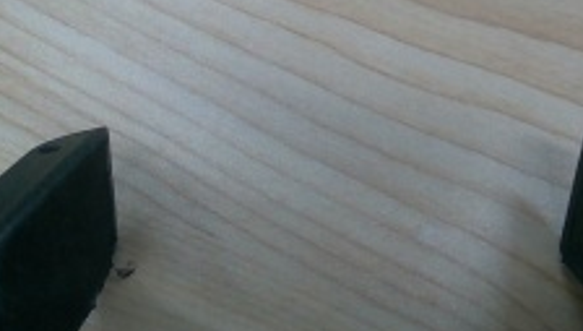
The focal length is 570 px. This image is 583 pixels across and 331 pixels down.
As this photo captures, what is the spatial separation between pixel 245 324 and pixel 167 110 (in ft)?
0.149

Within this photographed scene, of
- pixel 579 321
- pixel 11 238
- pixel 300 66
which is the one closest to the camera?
pixel 11 238

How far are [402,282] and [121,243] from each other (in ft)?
0.168

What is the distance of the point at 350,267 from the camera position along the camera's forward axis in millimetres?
103

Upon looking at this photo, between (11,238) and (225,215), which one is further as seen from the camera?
(225,215)

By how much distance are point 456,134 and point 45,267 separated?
3.11 inches

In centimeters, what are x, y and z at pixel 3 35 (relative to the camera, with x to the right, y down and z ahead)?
(-6.4, -2.9, 12.3)

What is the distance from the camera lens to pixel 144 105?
0.116 m

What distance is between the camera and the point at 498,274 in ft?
0.335

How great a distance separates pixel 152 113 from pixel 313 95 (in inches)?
1.31

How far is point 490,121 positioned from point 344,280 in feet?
0.146

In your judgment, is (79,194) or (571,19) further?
(571,19)

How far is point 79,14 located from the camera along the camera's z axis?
4.94 inches

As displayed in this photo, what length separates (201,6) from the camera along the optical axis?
12.7 centimetres

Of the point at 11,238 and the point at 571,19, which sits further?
the point at 571,19

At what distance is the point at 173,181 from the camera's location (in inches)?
4.30

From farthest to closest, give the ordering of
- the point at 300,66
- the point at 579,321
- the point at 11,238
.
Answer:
1. the point at 300,66
2. the point at 579,321
3. the point at 11,238

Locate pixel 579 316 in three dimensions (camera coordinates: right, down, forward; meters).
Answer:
(0.050, 0.026, 0.100)

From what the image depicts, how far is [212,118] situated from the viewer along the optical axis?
0.376 ft

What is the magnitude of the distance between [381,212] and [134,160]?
0.049 meters

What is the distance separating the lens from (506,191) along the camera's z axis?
0.109 meters

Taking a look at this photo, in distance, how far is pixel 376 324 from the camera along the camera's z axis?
9.9cm

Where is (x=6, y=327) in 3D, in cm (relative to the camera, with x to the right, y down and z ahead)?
(-3.1, 1.8, 6.3)
